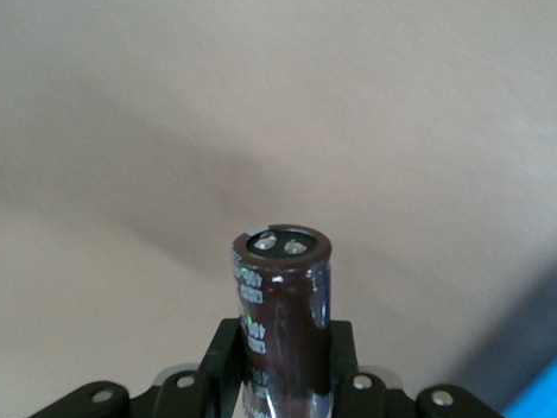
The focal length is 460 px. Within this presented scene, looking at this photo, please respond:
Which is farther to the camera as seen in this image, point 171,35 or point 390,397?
point 171,35

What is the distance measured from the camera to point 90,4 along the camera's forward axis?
19.6 centimetres

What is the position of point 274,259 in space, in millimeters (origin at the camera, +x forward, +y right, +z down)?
(129, -1, 14)

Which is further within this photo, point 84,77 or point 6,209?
point 6,209

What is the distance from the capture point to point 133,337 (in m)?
0.246

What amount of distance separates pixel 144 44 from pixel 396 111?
112 mm

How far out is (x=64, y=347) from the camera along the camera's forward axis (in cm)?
25.2

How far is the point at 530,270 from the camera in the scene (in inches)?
8.22

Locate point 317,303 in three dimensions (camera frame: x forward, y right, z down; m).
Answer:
(0.132, 0.011, 0.027)

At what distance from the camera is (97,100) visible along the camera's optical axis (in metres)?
0.209

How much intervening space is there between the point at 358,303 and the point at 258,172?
0.263 ft

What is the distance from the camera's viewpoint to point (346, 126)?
0.653 ft

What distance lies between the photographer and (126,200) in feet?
0.728

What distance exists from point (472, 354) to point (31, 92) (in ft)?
0.796

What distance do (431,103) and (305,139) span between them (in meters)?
0.057

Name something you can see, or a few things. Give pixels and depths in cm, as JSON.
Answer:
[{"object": "electrolytic capacitor", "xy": [283, 315], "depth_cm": 12.9}]

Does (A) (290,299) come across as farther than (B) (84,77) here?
No

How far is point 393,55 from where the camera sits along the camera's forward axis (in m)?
0.187
